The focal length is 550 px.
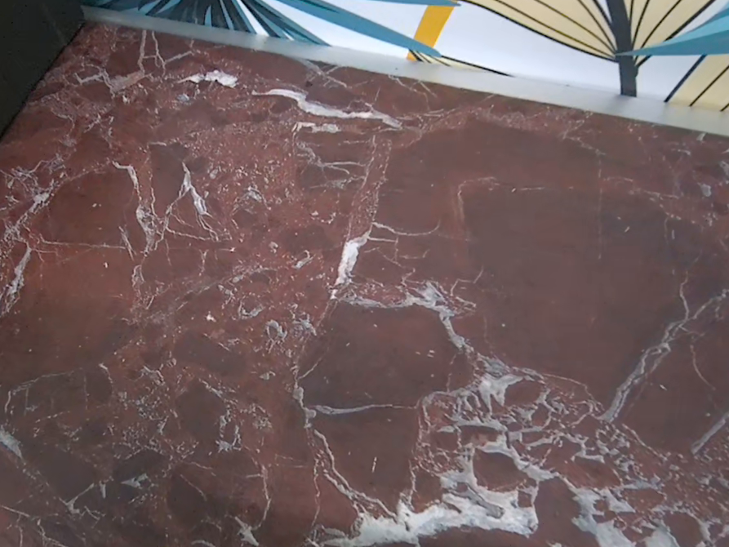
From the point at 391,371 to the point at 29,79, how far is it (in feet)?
1.382

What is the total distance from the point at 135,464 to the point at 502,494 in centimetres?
21.8

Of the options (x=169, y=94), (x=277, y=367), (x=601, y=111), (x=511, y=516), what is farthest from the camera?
(x=169, y=94)

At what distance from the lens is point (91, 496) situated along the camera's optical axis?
0.316m

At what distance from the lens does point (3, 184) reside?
44.3 centimetres

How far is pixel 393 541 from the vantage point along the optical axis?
303 millimetres

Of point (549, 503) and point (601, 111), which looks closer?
point (549, 503)

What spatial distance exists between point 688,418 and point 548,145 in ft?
0.610

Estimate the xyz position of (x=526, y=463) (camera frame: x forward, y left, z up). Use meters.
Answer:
(0.320, -0.085, -0.098)

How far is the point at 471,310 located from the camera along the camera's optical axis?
1.198 ft

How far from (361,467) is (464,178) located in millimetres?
203

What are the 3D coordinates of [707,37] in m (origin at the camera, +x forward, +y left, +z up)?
(0.414, -0.215, 0.141)

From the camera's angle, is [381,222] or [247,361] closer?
[247,361]

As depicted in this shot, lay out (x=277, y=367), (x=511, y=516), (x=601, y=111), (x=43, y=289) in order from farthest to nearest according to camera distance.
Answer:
(x=601, y=111) → (x=43, y=289) → (x=277, y=367) → (x=511, y=516)

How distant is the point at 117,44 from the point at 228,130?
6.84 inches

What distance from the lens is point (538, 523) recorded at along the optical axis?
0.306m

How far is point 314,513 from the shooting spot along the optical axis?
31.0 centimetres

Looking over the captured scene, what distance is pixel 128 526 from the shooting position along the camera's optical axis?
30.8cm

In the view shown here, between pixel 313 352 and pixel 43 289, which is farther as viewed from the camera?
pixel 43 289

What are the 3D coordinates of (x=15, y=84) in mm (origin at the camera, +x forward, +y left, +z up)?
(463, 321, 163)

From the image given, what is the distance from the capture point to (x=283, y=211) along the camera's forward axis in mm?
410

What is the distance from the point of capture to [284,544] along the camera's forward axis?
30.1cm

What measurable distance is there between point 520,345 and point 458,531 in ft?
0.358
